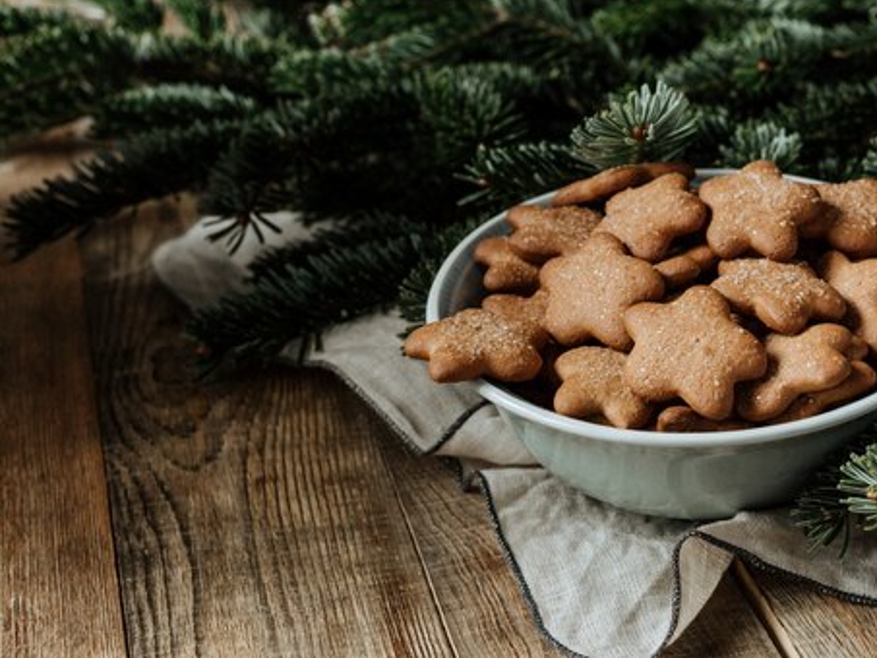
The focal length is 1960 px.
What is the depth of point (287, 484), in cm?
79.1
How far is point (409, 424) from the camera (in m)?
0.803
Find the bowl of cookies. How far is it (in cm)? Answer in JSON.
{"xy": [695, 328], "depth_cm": 70.3}
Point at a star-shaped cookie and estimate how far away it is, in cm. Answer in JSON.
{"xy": [872, 217], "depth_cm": 75.7}
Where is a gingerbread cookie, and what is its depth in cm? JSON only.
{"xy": [616, 182], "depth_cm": 79.6}
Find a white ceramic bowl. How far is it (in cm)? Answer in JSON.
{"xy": [705, 455], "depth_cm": 70.0}
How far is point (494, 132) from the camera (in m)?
0.878
